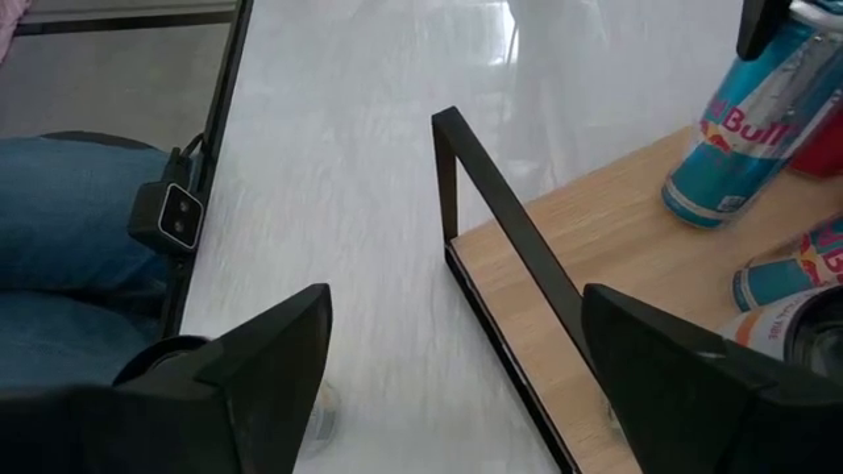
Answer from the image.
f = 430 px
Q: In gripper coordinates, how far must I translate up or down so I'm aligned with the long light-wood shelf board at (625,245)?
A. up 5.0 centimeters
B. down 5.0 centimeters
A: B
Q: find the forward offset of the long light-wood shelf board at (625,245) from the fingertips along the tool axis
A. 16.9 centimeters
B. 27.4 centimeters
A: A
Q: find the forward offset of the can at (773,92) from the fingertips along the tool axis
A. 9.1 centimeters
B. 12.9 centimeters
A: B
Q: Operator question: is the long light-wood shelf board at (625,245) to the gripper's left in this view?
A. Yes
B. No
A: B
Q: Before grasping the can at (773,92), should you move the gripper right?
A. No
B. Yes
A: B
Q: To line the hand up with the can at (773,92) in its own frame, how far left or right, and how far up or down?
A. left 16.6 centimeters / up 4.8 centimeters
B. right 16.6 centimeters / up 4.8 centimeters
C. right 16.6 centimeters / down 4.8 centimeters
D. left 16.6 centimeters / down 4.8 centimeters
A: B
